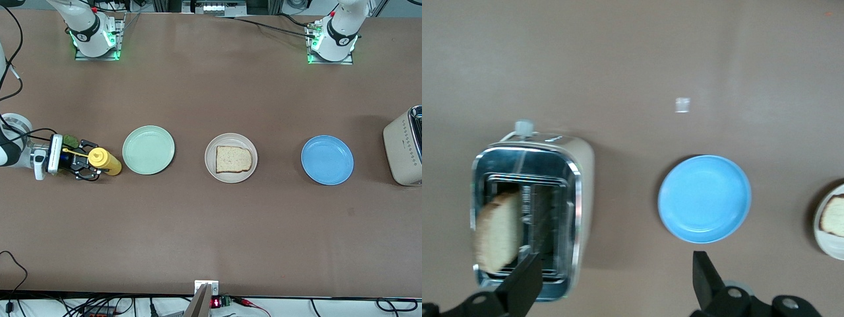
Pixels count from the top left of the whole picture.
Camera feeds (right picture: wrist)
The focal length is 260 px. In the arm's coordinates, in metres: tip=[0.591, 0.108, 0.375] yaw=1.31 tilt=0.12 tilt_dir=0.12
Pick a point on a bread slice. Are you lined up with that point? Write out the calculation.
Bread slice: at (496, 231)
Going straight down, the gripper lands at: (622, 155)
Gap right in the picture: about -0.168 m
Gap up in the picture: about -0.061 m
Picture right, in the arm's axes = (cos(yaw), sin(yaw)) = (cos(1.31), sin(1.31)) = (0.258, 0.966)
Picture up, in the arm's axes = (-sin(yaw), cos(yaw)) = (-0.966, 0.258)
Move = gap right * picture right + gap up * picture up = -0.168 * (0.258, 0.966) + (-0.061) * (-0.966, 0.258) = (0.016, -0.178) m
Goal = tip + move = (0.591, 0.108) + (0.016, -0.178) = (0.607, -0.070) m
Distance to move = sqrt(0.016^2 + (-0.178)^2) = 0.179 m
Lined up (within 0.02 m)? 0.179 >= 0.02, so no
